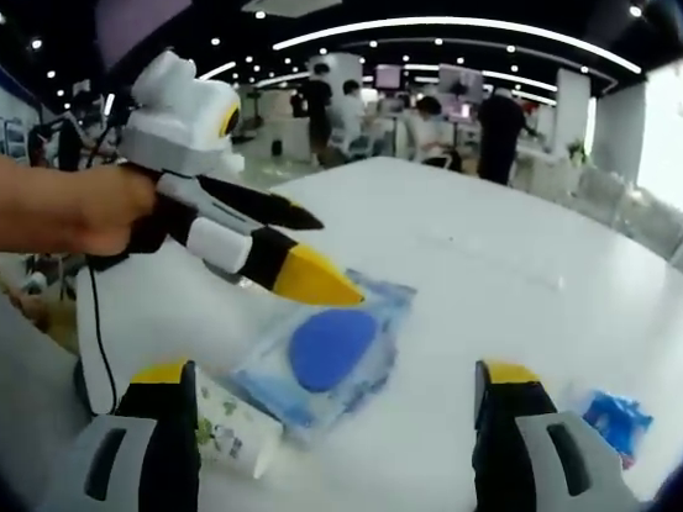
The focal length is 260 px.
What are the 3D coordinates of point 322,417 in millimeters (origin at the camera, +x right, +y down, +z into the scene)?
(-14, 134, 187)

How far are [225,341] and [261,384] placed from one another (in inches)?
3.07

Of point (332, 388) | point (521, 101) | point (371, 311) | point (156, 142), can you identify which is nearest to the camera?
point (156, 142)

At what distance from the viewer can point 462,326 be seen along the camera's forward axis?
0.286 metres

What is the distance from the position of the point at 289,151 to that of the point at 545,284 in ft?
16.084

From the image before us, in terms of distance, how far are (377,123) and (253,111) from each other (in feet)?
10.191

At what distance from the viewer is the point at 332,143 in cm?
308.5

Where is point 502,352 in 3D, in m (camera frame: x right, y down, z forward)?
(0.185, 0.112, 0.246)

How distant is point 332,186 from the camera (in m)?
0.729

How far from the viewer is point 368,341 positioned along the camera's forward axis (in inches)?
10.39

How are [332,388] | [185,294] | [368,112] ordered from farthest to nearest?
[368,112], [185,294], [332,388]

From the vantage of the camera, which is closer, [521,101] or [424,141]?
[424,141]

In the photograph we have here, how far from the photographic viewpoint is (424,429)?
18.2cm

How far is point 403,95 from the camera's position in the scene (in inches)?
118.93

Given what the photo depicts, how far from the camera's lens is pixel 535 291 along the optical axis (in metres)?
0.332

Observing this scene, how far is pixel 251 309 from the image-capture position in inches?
12.27

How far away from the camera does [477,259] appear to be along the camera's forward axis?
412 millimetres

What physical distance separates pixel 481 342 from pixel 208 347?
0.311 meters

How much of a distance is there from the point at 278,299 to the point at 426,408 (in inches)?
8.70

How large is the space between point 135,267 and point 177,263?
0.098 metres

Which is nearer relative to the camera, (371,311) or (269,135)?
(371,311)

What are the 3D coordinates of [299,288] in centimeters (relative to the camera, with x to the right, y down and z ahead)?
(-2.1, 1.6, 12.7)

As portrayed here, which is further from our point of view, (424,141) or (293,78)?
(293,78)
